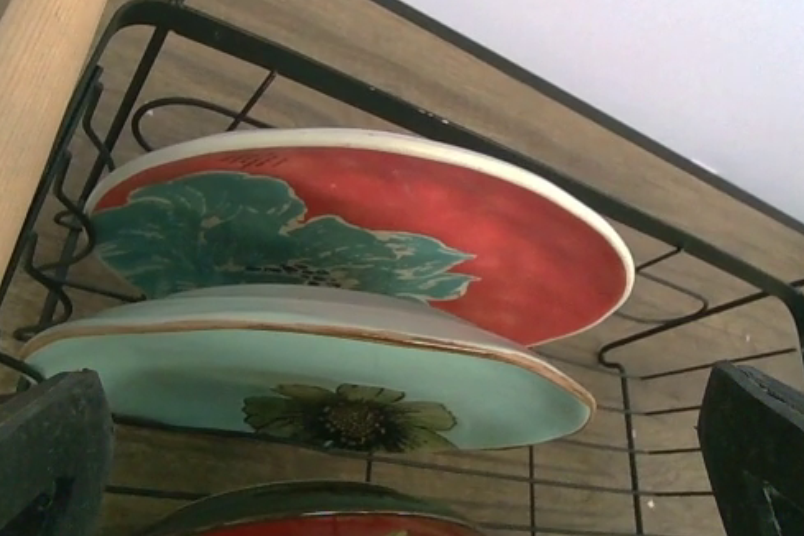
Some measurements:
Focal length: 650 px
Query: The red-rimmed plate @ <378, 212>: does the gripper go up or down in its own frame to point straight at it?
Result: Move the gripper down.
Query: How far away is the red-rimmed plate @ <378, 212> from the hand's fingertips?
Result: Close to 15.3cm.
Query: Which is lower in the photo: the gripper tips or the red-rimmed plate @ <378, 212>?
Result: The gripper tips are lower in the photo.
